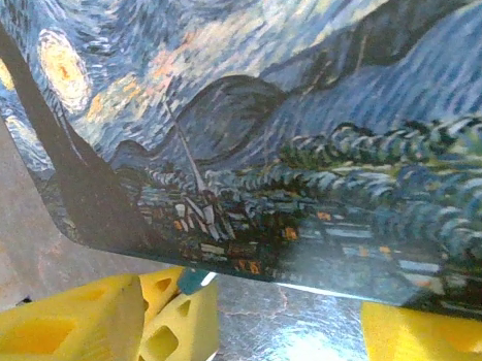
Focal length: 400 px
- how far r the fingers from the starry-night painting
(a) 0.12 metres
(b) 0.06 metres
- (b)
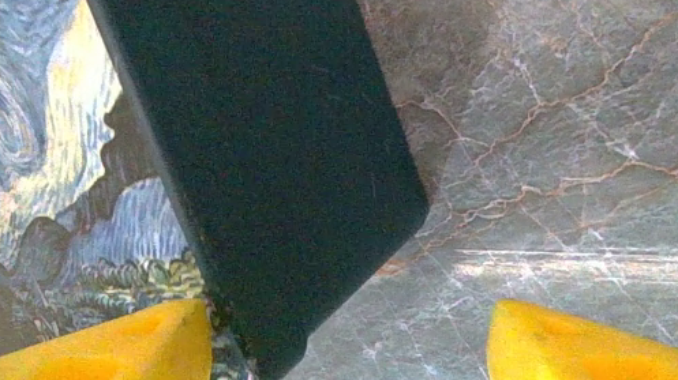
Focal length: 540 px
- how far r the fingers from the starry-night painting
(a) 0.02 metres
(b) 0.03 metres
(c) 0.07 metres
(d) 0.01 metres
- (c)
